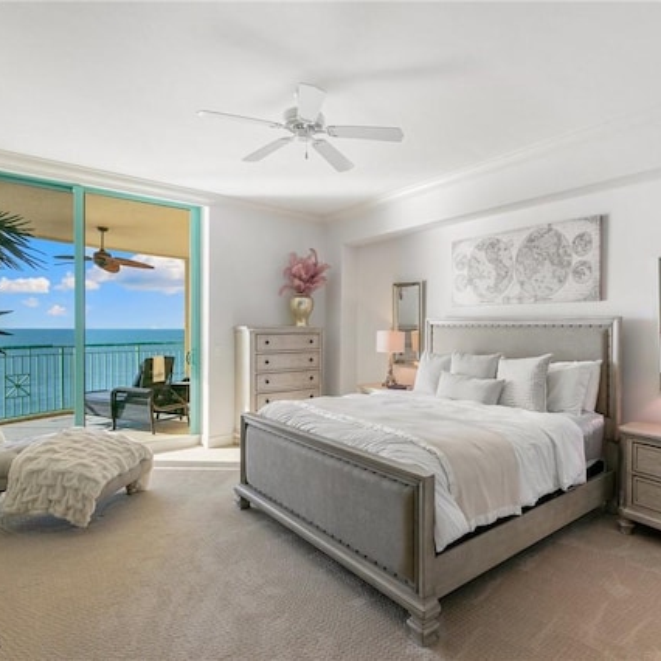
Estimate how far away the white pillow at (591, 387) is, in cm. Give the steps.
Edge pixels: (587, 360), (595, 412)
Physical size ≈ 38.3 cm
Apparent size = sqrt((595 - 587)^2 + (412 - 360)^2) = 53 px
Focal length ≈ 480 px
Depth = focal length * physical size / apparent size = 480 * 38.3 / 53 = 346.9 cm
